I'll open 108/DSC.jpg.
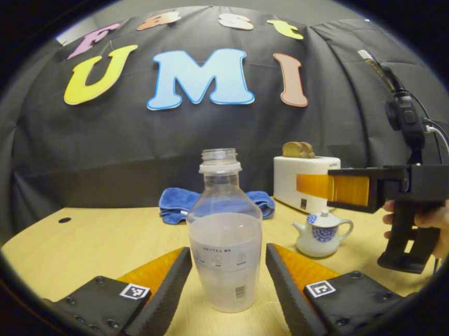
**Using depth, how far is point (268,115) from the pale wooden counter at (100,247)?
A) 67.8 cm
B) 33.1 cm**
A)

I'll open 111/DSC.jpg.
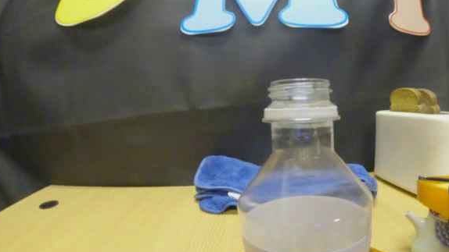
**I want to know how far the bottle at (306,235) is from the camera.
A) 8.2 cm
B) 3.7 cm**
A)

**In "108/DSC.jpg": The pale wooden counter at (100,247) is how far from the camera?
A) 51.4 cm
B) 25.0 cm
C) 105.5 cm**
B)

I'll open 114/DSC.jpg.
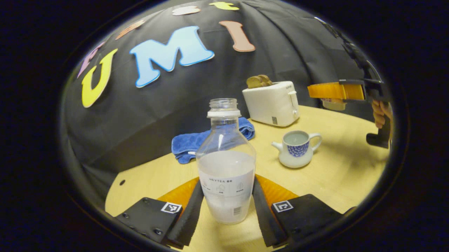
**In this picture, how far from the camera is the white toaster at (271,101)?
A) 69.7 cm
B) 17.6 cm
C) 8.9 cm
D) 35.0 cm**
D)

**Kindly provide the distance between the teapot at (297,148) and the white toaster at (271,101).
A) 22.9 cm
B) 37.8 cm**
A)

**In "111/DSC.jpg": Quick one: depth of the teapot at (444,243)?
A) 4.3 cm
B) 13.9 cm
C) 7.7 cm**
B)

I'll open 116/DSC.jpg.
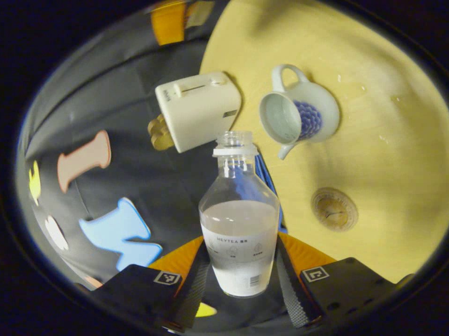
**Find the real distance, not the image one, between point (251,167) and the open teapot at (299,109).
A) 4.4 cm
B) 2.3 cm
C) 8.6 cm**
C)

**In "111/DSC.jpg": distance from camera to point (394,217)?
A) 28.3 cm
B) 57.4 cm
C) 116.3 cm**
A)

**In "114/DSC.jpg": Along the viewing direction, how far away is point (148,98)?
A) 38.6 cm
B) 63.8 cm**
A)

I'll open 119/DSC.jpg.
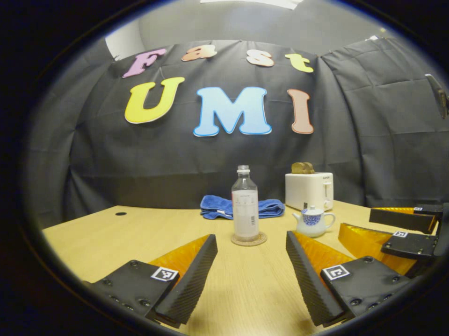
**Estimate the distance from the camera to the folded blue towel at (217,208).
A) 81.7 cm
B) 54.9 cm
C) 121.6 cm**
B)

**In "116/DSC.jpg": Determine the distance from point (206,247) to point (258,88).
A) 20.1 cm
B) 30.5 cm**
B)

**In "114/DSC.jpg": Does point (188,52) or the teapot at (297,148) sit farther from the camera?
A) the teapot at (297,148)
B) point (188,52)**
B)

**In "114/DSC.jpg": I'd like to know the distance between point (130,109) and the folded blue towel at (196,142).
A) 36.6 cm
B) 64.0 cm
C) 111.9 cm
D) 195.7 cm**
A)

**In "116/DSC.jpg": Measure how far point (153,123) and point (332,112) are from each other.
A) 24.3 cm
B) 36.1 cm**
B)

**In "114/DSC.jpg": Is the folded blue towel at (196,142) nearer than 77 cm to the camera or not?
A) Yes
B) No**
A)

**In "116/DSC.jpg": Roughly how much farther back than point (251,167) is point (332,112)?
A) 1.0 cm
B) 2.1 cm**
B)

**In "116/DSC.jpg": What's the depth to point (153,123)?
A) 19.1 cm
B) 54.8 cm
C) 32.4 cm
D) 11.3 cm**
C)

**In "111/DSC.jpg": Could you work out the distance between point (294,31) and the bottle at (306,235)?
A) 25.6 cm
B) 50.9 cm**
B)

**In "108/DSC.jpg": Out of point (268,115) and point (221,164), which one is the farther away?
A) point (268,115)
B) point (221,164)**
A)

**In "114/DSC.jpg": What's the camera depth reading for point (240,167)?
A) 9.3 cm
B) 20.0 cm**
A)

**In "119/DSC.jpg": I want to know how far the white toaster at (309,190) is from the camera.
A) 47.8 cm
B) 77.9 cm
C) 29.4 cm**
A)

